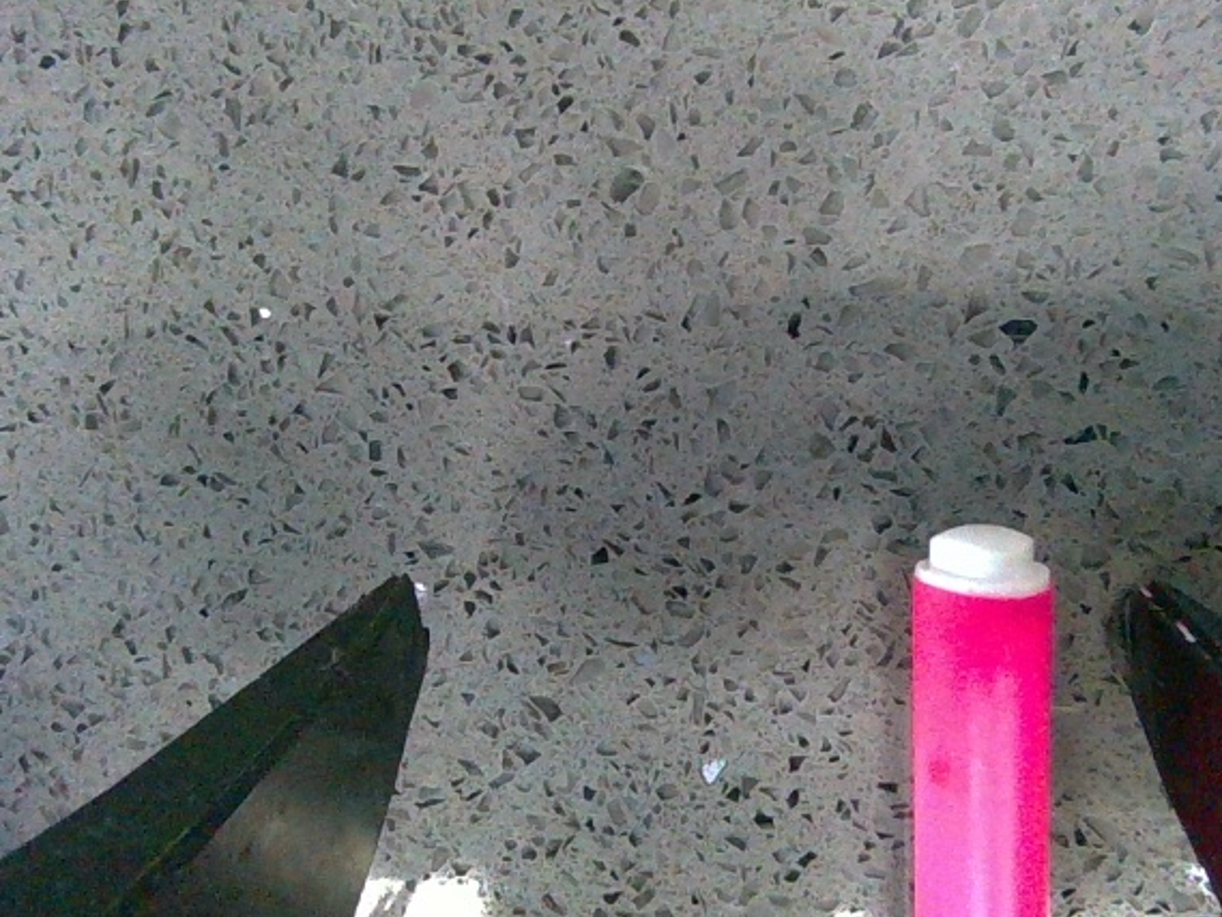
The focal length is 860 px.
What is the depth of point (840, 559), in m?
0.11
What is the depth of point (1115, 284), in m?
0.10
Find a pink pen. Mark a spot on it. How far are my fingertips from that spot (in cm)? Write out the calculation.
Where the fingertips would meet: at (755, 609), depth ≈ 10.0 cm
Pink pen: at (980, 593), depth ≈ 9.3 cm
Forward = object depth − fingertip depth = 9.3 − 10.0 = -0.7 cm
Right of the fingertips ≈ 2.4 cm
Down from the fingertips ≈ -0.3 cm
Distance = √(forward² + right² + down²) = √((-0.7)² + 2.4² + (-0.3)²) = 2.5 cm
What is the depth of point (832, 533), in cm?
10.7
